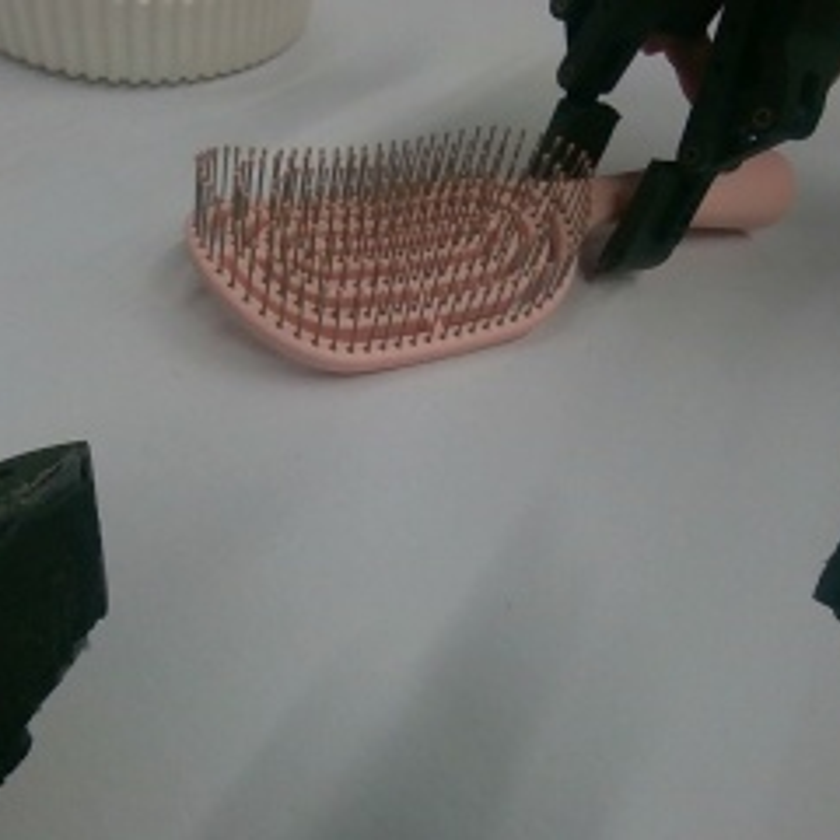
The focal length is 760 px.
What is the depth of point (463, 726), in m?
0.15
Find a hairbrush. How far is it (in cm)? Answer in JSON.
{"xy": [383, 253], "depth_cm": 22.2}
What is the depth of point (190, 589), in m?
0.15
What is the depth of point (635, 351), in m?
0.23
